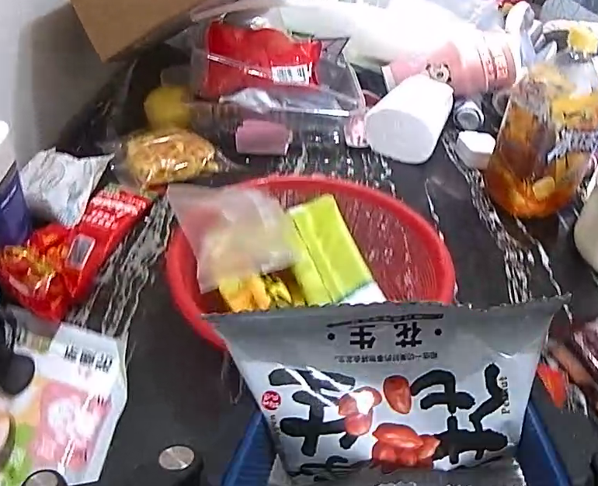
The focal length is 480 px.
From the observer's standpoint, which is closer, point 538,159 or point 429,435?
point 429,435

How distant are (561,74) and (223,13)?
355 mm

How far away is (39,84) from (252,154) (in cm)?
25.9

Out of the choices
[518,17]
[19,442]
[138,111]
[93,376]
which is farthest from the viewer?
[518,17]

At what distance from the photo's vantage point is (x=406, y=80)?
56.7cm

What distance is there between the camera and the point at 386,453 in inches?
3.49

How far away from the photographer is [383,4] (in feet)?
2.151

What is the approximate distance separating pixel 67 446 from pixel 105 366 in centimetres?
6.0

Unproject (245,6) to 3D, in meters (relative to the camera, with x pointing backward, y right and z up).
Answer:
(-0.472, -0.068, 0.254)

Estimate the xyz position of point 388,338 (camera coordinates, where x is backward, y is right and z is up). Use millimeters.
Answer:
(-99, 19, -20)

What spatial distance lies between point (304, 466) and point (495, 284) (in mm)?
318

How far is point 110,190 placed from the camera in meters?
0.411

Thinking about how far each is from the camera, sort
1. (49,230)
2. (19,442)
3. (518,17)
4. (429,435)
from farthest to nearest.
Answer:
(518,17)
(49,230)
(19,442)
(429,435)

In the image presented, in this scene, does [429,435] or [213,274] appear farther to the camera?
[213,274]

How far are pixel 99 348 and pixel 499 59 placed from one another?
56.8 cm

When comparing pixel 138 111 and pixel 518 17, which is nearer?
pixel 138 111

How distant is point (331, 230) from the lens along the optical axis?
344mm

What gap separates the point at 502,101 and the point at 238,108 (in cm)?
38.9

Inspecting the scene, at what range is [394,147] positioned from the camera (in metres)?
0.509

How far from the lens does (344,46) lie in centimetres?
64.7

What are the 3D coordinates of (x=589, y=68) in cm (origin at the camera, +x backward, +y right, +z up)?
(-36.3, 26.4, 16.7)

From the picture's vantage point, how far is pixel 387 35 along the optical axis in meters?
0.610

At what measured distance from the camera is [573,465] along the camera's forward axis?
6.7cm
